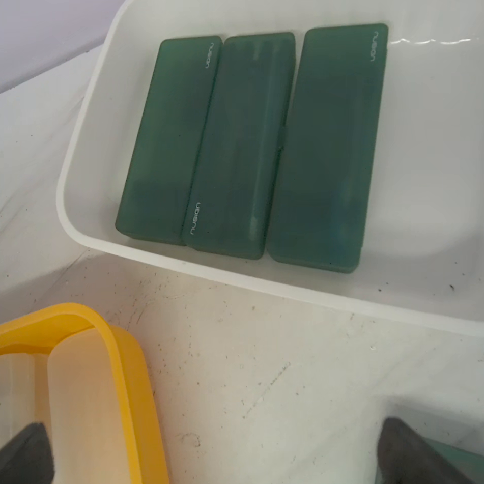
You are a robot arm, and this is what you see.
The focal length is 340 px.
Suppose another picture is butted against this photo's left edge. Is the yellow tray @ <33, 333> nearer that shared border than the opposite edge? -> yes
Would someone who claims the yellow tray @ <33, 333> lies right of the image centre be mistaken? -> yes
